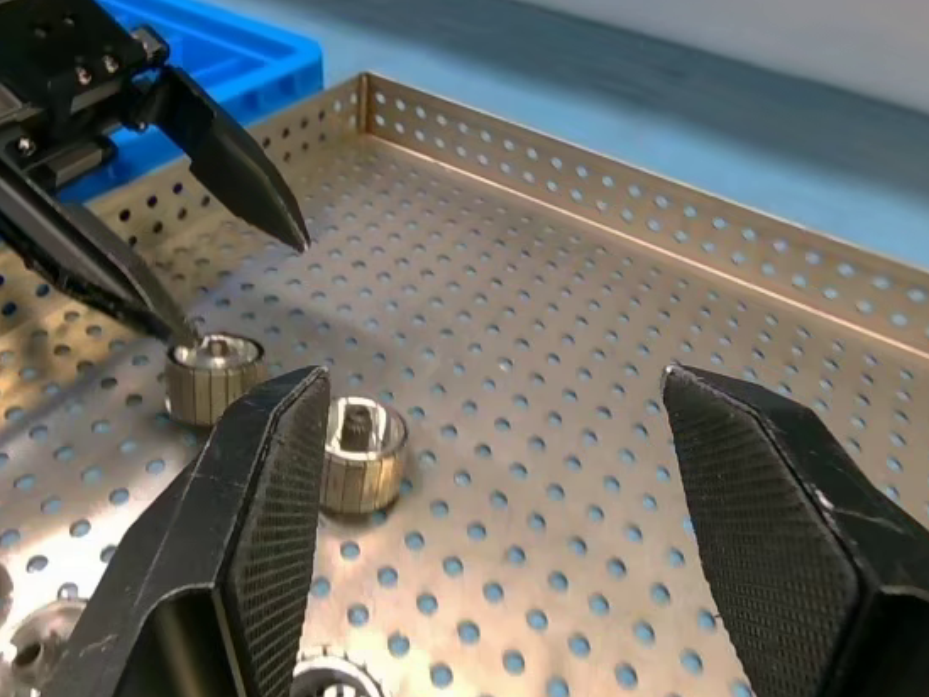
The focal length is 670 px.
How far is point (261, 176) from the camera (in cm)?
22.8
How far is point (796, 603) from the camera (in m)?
0.068
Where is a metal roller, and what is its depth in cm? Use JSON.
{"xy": [368, 430], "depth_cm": 21.9}
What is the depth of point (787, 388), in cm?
27.4
